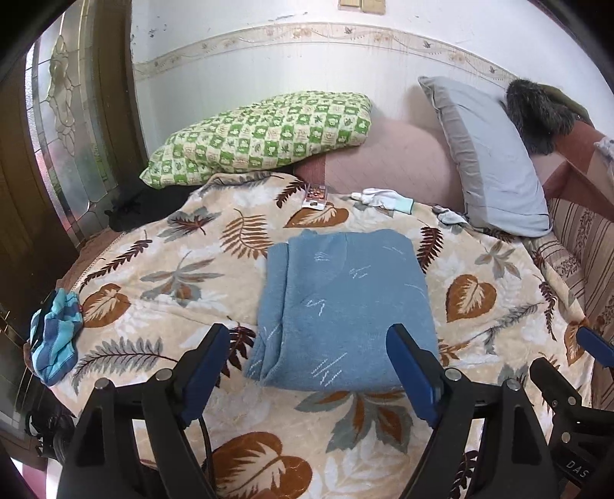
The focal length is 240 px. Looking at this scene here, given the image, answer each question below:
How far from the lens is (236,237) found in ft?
1.671

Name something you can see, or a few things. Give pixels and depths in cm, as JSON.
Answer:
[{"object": "folded blue sweater", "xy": [345, 307], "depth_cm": 33.2}, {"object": "leaf-print blanket", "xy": [472, 296], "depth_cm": 40.7}]

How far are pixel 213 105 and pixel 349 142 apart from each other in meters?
0.726

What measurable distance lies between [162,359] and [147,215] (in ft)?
1.409

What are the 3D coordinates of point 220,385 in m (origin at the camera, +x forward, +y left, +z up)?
(0.276, 0.117, -0.167)

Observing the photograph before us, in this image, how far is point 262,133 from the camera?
55.5 centimetres

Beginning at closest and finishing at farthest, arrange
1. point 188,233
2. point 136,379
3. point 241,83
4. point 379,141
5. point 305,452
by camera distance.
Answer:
point 305,452
point 136,379
point 188,233
point 379,141
point 241,83

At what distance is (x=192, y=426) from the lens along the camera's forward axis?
0.227 meters

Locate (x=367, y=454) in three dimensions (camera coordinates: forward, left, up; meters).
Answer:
(0.213, -0.076, -0.237)

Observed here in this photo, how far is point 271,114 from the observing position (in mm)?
573

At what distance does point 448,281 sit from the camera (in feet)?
1.423

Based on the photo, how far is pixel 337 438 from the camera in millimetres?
232

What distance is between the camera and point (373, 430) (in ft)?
0.781

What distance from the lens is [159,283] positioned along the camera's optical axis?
0.400 metres

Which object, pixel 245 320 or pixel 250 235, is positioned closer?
pixel 245 320

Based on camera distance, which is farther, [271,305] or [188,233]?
[188,233]

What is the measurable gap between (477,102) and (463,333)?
759mm

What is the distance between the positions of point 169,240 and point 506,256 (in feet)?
2.950
